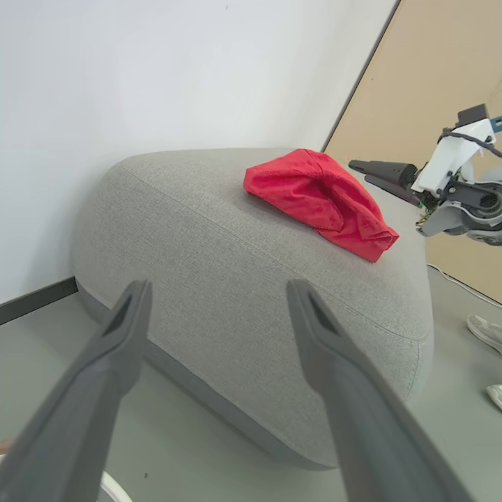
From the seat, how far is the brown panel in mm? 1635 millimeters.
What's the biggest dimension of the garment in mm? 203 millimeters.
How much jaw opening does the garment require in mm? 86 millimeters.
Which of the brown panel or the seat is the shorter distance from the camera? The seat.
